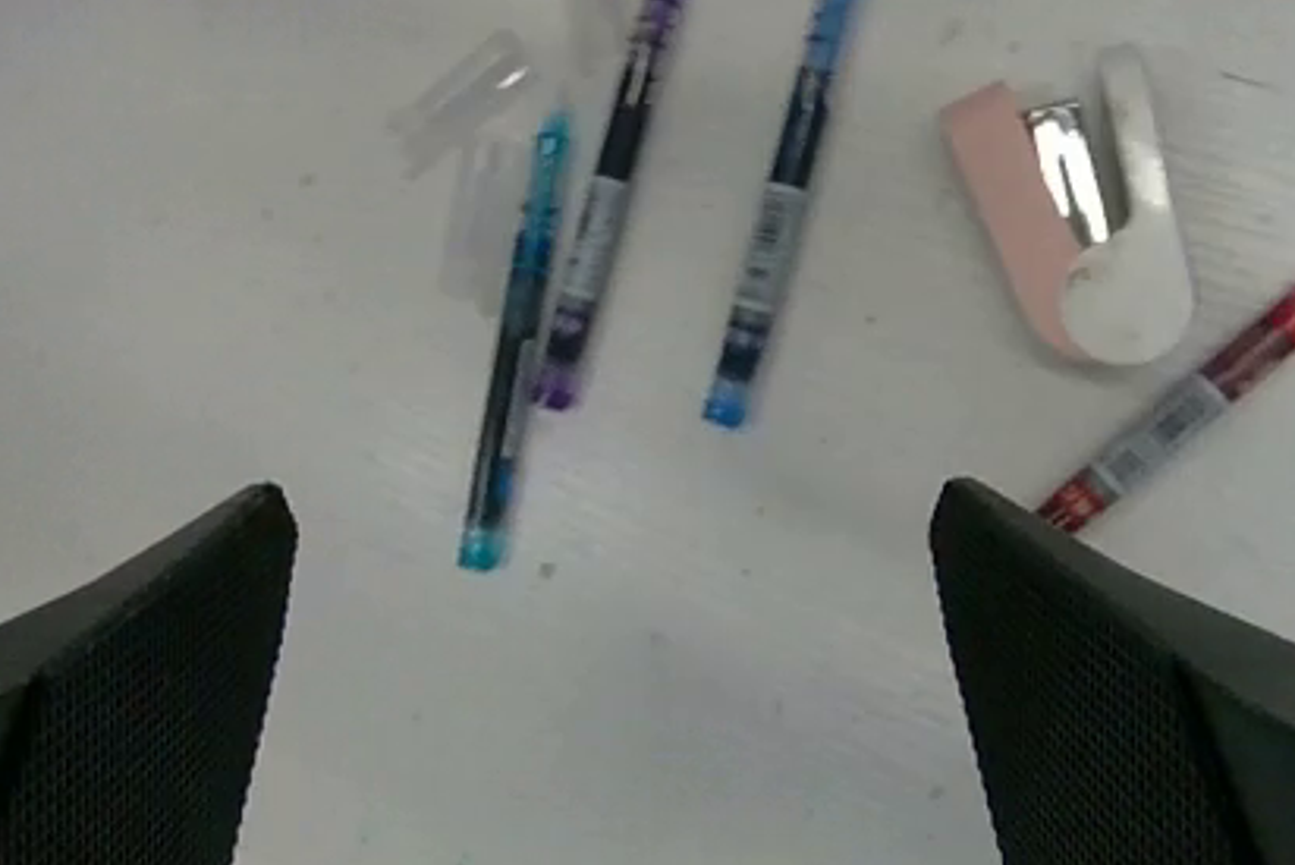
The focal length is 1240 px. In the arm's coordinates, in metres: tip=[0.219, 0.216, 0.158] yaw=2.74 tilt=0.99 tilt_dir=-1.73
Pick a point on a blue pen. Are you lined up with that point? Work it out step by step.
Blue pen: pixel (777, 224)
Going straight down, the gripper lands at: (837, 458)
Error right in the image: about -0.012 m
Error up in the image: about 0.054 m
Image right, in the arm's axes = (cos(yaw), sin(yaw)) = (cos(2.74), sin(2.74)) = (-0.920, 0.391)
Image up, in the arm's axes = (-sin(yaw), cos(yaw)) = (-0.391, -0.920)
Move = error right * image right + error up * image up = -0.012 * (-0.920, 0.391) + 0.054 * (-0.391, -0.920) = (-0.010, -0.054) m
Goal = tip + move = (0.219, 0.216) + (-0.010, -0.054) = (0.209, 0.162) m
Distance to move = sqrt((-0.010)^2 + (-0.054)^2) = 0.055 m
Lined up (within 0.02 m)? 0.055 >= 0.02, so no
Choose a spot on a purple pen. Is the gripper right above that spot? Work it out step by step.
Purple pen: pixel (605, 215)
Going straight down, the gripper lands at: (837, 458)
Error right in the image: about -0.053 m
Error up in the image: about 0.058 m
Image right, in the arm's axes = (cos(yaw), sin(yaw)) = (cos(2.74), sin(2.74)) = (-0.920, 0.391)
Image up, in the arm's axes = (-sin(yaw), cos(yaw)) = (-0.391, -0.920)
Move = error right * image right + error up * image up = -0.053 * (-0.920, 0.391) + 0.058 * (-0.391, -0.920) = (0.026, -0.074) m
Goal = tip + move = (0.219, 0.216) + (0.026, -0.074) = (0.245, 0.142) m
Distance to move = sqrt(0.026^2 + (-0.074)^2) = 0.078 m
Lined up (within 0.02 m)? 0.078 >= 0.02, so no
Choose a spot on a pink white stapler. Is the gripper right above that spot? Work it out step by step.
Pink white stapler: pixel (1098, 272)
Going straight down, the gripper lands at: (837, 458)
Error right in the image: about 0.058 m
Error up in the image: about 0.039 m
Image right, in the arm's axes = (cos(yaw), sin(yaw)) = (cos(2.74), sin(2.74)) = (-0.920, 0.391)
Image up, in the arm's axes = (-sin(yaw), cos(yaw)) = (-0.391, -0.920)
Move = error right * image right + error up * image up = 0.058 * (-0.920, 0.391) + 0.039 * (-0.391, -0.920) = (-0.069, -0.013) m
Goal = tip + move = (0.219, 0.216) + (-0.069, -0.013) = (0.150, 0.203) m
Distance to move = sqrt((-0.069)^2 + (-0.013)^2) = 0.070 m
Lined up (within 0.02 m)? 0.070 >= 0.02, so no
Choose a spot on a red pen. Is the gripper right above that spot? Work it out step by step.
Red pen: pixel (1199, 397)
Going straight down, the gripper lands at: (837, 458)
Error right in the image: about 0.077 m
Error up in the image: about 0.013 m
Image right, in the arm's axes = (cos(yaw), sin(yaw)) = (cos(2.74), sin(2.74)) = (-0.920, 0.391)
Image up, in the arm's axes = (-sin(yaw), cos(yaw)) = (-0.391, -0.920)
Move = error right * image right + error up * image up = 0.077 * (-0.920, 0.391) + 0.013 * (-0.391, -0.920) = (-0.076, 0.018) m
Goal = tip + move = (0.219, 0.216) + (-0.076, 0.018) = (0.143, 0.234) m
Distance to move = sqrt((-0.076)^2 + 0.018^2) = 0.078 m
Lined up (within 0.02 m)? 0.078 >= 0.02, so no
